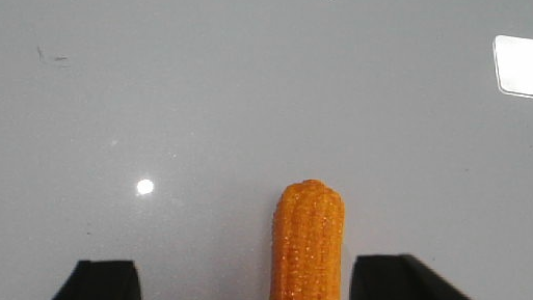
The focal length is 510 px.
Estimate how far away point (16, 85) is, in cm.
43.1
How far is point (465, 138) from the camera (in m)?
0.411
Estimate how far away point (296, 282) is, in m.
0.298
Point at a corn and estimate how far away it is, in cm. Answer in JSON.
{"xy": [307, 234], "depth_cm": 31.4}
